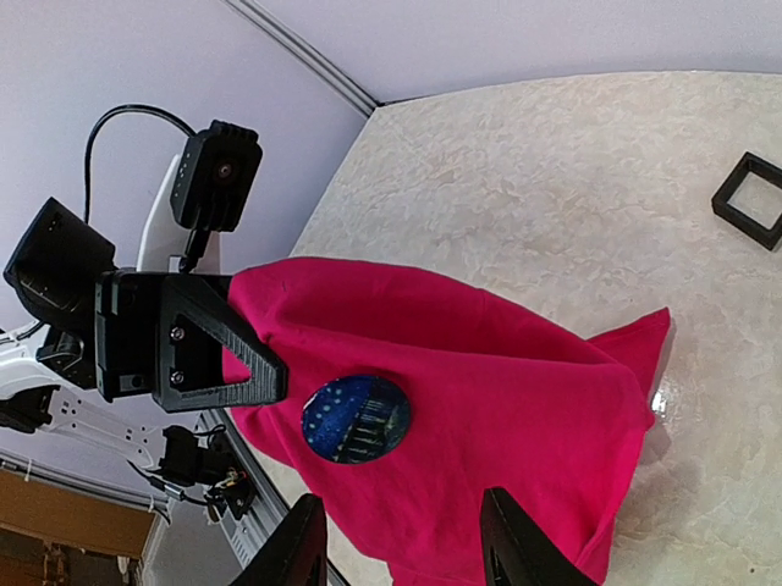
Can you tell me the distance from the gripper's fingers to the red garment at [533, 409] (cm)? A rough figure will do. Spell it out.
Ten centimetres
